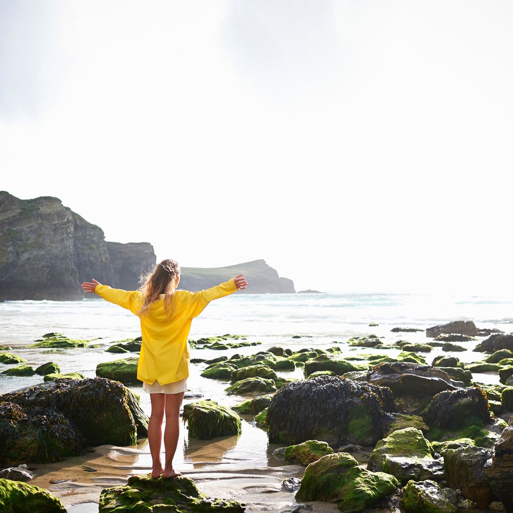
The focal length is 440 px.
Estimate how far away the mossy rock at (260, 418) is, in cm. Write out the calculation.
Opposite edges: (265, 407), (264, 430)
Physical span ≈ 36.7 cm
Span in pixels = √((265 − 264)² + (430 − 407)²) = 23 px
Distance = focal length × physical span ÷ span in pixels = 440 × 36.7 ÷ 23 = 702.1 cm
